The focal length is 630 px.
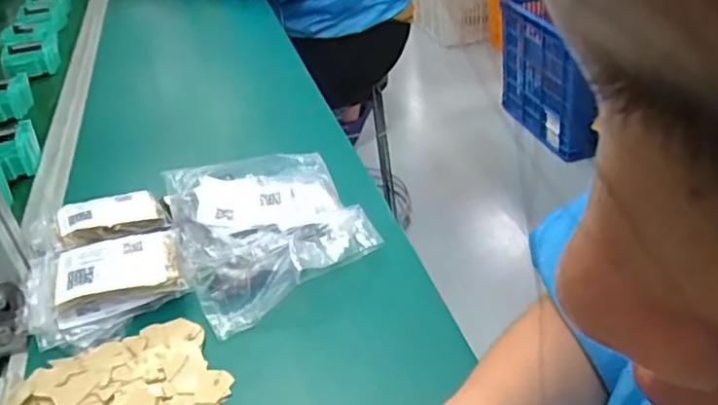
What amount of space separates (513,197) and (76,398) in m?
1.832

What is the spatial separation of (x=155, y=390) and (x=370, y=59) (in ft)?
3.441

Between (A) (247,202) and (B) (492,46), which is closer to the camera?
(A) (247,202)

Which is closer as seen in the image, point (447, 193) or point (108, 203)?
point (108, 203)

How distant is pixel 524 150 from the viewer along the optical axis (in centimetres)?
221.1

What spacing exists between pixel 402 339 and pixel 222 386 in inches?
5.15

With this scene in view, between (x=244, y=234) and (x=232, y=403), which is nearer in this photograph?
(x=232, y=403)

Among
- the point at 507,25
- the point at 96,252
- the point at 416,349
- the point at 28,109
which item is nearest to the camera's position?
the point at 416,349

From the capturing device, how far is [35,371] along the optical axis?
0.442m

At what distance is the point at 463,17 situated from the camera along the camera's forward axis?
2.579 metres

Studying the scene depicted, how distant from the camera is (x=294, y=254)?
47.4cm

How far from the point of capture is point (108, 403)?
1.341 ft

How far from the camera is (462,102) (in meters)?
2.377

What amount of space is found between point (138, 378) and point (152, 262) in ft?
0.321

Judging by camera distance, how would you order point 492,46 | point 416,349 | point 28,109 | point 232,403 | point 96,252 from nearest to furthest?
point 232,403
point 416,349
point 96,252
point 28,109
point 492,46

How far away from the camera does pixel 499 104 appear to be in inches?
91.44

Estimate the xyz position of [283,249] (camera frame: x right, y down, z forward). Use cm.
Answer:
(-5.8, 3.6, 48.7)

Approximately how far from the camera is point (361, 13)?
1.254 m

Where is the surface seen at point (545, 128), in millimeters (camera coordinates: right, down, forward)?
(594, -234, 2017)

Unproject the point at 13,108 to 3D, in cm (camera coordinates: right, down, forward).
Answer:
(-45.8, -12.4, 83.8)

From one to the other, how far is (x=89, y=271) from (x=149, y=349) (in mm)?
84

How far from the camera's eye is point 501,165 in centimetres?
220.0

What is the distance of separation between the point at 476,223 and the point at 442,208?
125mm
